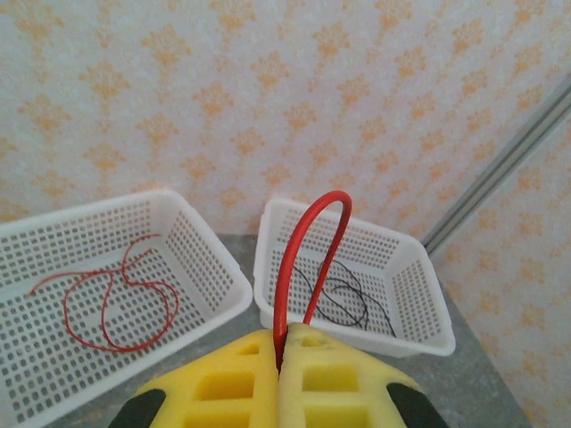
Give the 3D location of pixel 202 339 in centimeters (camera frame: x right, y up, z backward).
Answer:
(-12.4, -19.5, -54.8)

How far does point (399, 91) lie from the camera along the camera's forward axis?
580mm

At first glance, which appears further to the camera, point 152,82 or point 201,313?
point 201,313

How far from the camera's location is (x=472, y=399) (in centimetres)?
63.0

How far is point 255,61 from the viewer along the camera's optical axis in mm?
486

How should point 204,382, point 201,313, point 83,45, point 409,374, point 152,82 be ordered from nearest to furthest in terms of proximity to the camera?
point 204,382 → point 83,45 → point 152,82 → point 201,313 → point 409,374

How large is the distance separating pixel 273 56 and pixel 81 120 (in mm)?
282

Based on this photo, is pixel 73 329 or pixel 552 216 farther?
pixel 552 216

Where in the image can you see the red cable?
(287, 259)

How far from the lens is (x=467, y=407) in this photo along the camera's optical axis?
61.7cm

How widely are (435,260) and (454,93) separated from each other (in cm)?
47.9

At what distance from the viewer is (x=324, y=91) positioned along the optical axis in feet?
1.794

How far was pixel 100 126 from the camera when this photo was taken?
497 mm

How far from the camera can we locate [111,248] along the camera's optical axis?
0.586m

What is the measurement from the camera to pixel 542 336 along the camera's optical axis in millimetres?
683

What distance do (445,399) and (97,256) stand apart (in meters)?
0.646

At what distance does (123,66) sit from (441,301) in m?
0.630

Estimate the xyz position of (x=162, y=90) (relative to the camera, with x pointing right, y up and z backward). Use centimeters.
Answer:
(-16.4, 17.2, -48.4)
